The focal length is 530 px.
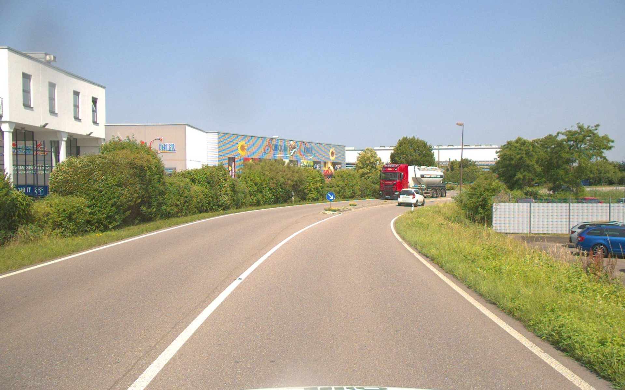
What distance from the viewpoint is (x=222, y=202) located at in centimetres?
3112

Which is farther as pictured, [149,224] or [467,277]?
[149,224]

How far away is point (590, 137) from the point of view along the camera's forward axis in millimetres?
64365

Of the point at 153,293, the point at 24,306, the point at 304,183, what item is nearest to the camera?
the point at 24,306

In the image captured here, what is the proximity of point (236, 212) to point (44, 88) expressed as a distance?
60.3 feet

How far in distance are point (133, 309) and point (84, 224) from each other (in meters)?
9.77

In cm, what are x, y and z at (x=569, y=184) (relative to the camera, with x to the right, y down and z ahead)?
(3250, -94, 6788)

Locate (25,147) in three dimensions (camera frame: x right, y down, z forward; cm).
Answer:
(-2674, -390, 4814)

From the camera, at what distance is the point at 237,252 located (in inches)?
510

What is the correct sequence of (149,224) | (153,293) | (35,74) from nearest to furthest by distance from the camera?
(153,293), (149,224), (35,74)

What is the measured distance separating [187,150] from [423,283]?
138 feet

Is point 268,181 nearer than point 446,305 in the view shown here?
No

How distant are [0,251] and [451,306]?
9159mm

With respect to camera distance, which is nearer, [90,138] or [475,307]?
[475,307]

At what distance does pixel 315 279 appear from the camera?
9.41 m

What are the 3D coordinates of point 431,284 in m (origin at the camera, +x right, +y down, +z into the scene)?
(1.93, 1.51, 8.95)

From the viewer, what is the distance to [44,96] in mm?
37915

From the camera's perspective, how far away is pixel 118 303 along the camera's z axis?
698 cm

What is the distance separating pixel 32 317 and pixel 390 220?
23.9 m

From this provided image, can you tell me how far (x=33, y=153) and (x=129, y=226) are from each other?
115ft

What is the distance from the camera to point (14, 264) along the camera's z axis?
9808 millimetres

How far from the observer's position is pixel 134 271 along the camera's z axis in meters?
9.68

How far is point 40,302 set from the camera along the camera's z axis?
6.99m
